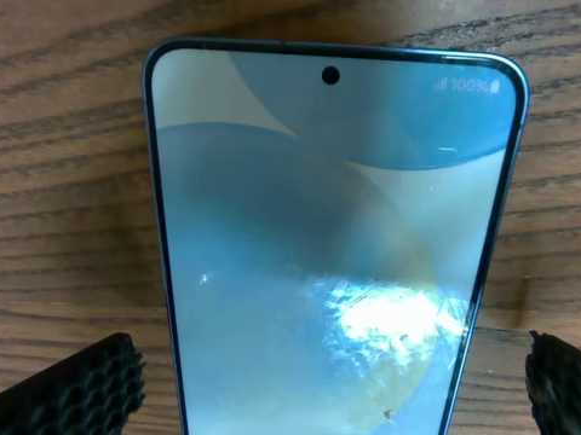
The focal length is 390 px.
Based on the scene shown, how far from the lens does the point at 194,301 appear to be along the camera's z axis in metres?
0.099

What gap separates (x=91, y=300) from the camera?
11.3cm

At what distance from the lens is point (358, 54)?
0.237 ft

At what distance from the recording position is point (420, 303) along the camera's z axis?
3.54 inches

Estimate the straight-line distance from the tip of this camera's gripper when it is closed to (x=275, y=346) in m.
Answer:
0.012

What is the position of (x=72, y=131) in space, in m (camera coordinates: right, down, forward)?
(-0.050, -0.020, 0.095)

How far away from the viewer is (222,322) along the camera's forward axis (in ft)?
0.327

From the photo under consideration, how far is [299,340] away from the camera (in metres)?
0.098

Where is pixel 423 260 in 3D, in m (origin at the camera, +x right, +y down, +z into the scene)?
(0.030, 0.010, 0.085)

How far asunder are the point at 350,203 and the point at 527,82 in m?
0.044

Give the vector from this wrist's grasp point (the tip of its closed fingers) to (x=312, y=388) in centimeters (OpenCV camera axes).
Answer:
(-0.1, 1.2, 0.9)

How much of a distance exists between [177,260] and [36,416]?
0.038 meters

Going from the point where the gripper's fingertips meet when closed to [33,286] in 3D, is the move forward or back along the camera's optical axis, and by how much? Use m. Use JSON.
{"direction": "forward", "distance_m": 0.020}

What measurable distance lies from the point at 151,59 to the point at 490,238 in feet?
0.259

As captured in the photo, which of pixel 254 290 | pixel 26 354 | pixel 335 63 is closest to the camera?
pixel 335 63

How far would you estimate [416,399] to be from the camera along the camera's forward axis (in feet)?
0.333

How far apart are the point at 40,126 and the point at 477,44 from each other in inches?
3.89

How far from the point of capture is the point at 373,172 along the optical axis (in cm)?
8.0

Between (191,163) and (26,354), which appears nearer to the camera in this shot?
(191,163)

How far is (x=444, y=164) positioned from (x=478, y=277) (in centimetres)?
2.8

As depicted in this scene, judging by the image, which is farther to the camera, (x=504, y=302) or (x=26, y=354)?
(x=26, y=354)

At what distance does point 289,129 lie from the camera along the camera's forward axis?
79 millimetres

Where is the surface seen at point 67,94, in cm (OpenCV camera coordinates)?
(-5.0, -2.8, 9.2)

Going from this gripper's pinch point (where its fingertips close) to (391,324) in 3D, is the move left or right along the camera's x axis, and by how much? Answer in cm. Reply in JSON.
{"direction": "right", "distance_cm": 1.7}

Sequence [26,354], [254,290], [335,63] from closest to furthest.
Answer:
[335,63]
[254,290]
[26,354]

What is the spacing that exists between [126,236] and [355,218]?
59 millimetres

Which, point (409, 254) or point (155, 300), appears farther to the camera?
point (155, 300)
